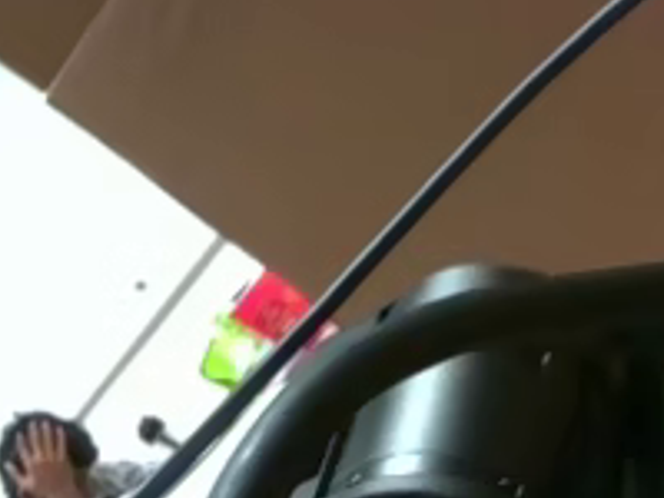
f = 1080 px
Q: How far does the camera sit from the spot at (x=237, y=18)?
A) 138.3 centimetres B) 86.7 centimetres C) 54.4 centimetres D) 220.4 centimetres
A: B) 86.7 centimetres
Q: Please tell me whether the spot at (x=224, y=383) or the spot at (x=376, y=483) is farther from the camera.
A) the spot at (x=224, y=383) B) the spot at (x=376, y=483)
A: A) the spot at (x=224, y=383)
Q: Checking: how far is the spot at (x=177, y=127) from my camera right now?
A) 90.9 centimetres B) 274.5 centimetres C) 158.0 centimetres
A: A) 90.9 centimetres
Q: Kindly provide the distance between the spot at (x=224, y=383) and the spot at (x=376, y=483).
A) 104.9 centimetres B) 228.5 centimetres C) 48.2 centimetres
A: B) 228.5 centimetres
Q: Is the spot at (x=453, y=54) nearer to the camera than the spot at (x=234, y=323), or the other way round?
A) the spot at (x=234, y=323) B) the spot at (x=453, y=54)
A: B) the spot at (x=453, y=54)
